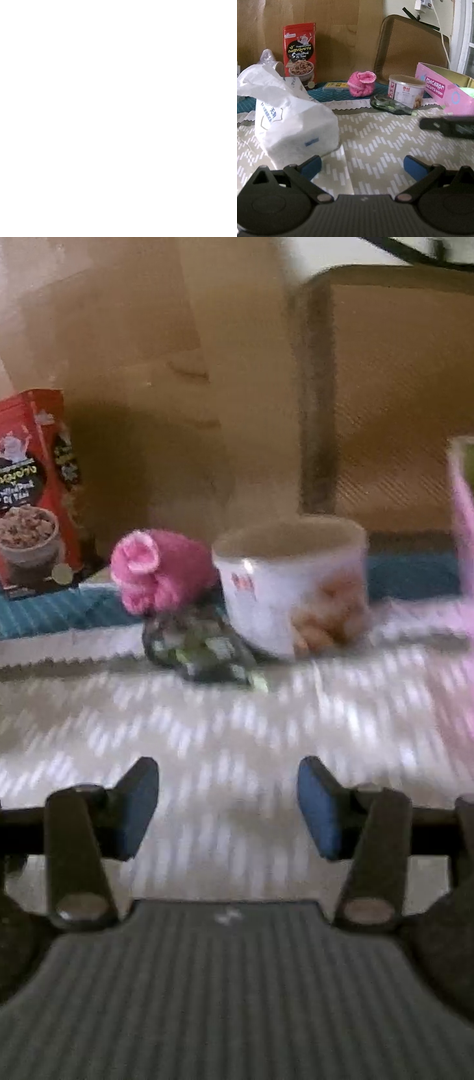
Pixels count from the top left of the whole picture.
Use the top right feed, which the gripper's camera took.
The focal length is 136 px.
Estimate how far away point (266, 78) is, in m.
0.127
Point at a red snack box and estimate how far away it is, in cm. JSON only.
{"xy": [299, 52], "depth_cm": 27.8}
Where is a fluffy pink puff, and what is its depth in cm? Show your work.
Location: (362, 86)
Opposite edges: (347, 84), (374, 84)
Apparent size = 374 − 347 = 27 px
Real size ≈ 6.0 cm
Distance from the camera = focal length × real size / apparent size = 136 × 6.0 / 27 = 30.2 cm
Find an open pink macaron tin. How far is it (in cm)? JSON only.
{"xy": [458, 98], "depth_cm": 23.3}
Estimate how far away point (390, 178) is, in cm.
14.0
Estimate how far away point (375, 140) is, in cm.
18.9
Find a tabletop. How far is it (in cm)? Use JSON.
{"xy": [379, 131], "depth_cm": 20.6}
